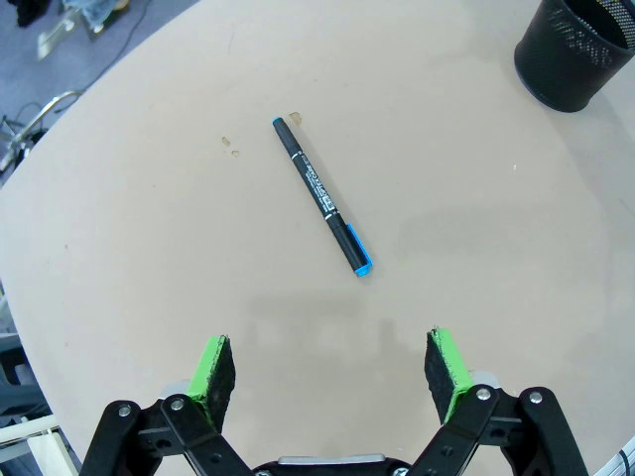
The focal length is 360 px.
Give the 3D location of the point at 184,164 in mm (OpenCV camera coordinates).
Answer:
(-108, -64, 273)

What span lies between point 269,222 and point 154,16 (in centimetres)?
174.1

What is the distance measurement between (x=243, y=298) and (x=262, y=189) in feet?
0.27

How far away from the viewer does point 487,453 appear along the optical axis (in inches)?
8.48

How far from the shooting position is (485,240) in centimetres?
23.5

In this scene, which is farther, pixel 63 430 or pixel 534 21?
pixel 63 430

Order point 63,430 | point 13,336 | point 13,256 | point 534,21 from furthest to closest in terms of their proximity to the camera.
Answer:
point 13,336 → point 13,256 → point 63,430 → point 534,21

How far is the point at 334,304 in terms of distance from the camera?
24.5cm

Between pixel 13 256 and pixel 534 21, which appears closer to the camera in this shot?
pixel 534 21

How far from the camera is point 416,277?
23.9 centimetres

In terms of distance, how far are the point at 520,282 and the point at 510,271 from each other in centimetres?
1.1

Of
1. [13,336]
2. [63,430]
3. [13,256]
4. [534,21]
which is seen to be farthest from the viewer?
[13,336]

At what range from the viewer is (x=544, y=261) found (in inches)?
8.90

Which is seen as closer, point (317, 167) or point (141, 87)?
point (317, 167)

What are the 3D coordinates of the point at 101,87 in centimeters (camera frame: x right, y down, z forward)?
(-22.1, -16.0, 29.9)

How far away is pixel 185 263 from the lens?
0.26 metres

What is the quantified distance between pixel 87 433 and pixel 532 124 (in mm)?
482

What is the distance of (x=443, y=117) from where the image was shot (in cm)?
24.8

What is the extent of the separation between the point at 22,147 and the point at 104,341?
60.66 inches

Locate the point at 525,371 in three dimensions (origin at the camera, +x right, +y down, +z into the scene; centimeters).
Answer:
(15.1, 9.3, 21.9)

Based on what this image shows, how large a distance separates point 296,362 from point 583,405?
23.3cm

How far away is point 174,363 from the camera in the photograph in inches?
10.13

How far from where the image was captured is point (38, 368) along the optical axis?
10.98 inches
